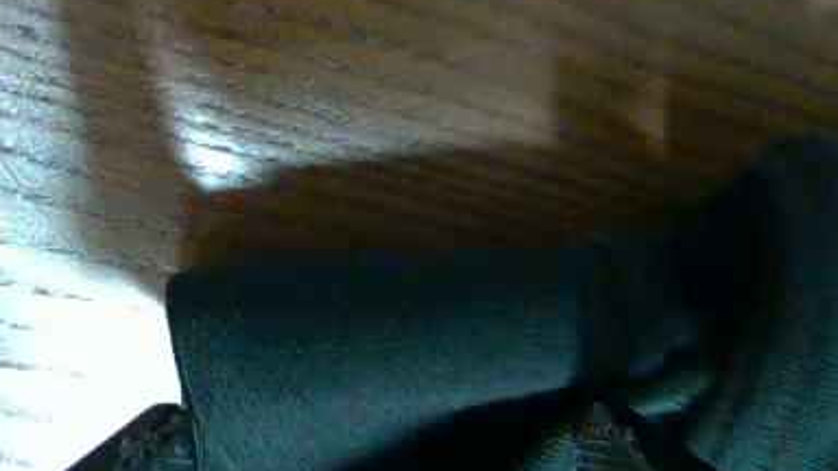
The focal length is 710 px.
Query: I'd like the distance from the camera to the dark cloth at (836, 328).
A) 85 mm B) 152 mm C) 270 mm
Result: A
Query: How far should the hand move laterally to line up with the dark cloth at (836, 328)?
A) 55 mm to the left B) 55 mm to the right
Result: B
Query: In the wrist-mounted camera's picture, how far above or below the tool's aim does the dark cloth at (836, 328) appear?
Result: 19 mm up.
